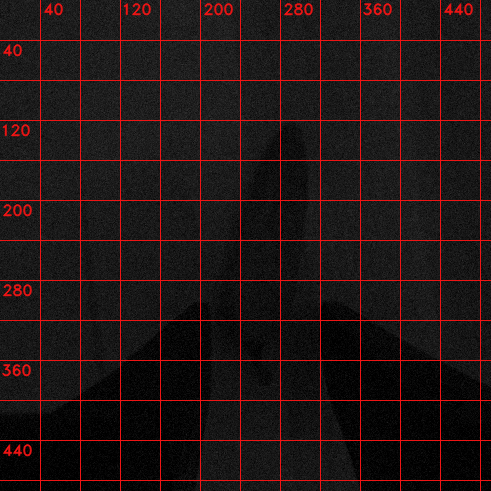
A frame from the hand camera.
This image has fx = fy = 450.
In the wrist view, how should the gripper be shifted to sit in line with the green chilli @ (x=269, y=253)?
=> right by 0.0 cm, up by 1.7 cm
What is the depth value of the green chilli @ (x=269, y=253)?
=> ~10.6 cm
